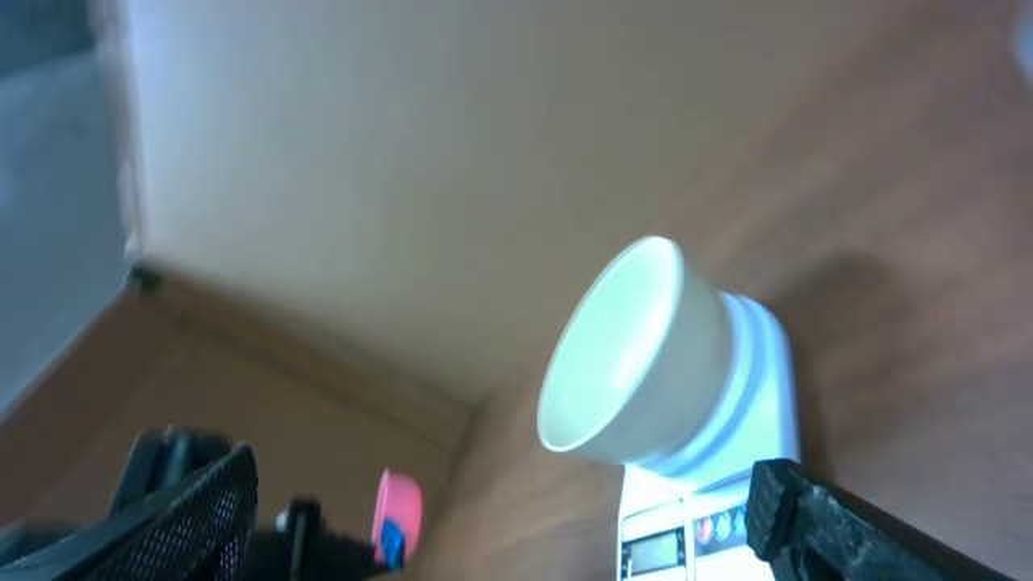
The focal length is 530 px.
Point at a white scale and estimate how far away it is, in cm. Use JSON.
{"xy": [683, 507], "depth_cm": 33.0}
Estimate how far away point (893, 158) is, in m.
0.347
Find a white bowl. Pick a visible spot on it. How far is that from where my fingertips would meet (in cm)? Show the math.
Where the fingertips would meet: at (510, 482), depth: about 9.5 cm
White bowl: at (657, 372), depth: about 29.3 cm
Forward = object depth - fingertip depth = 29.3 - 9.5 = 19.8 cm
Right of the fingertips: about 8.2 cm
Down from the fingertips: about 1.1 cm
Straight-line distance = sqrt(forward^2 + right^2 + down^2) = sqrt(19.8^2 + 8.2^2 + 1.1^2) = 21.5 cm
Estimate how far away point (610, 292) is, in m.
0.436
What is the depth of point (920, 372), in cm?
25.5
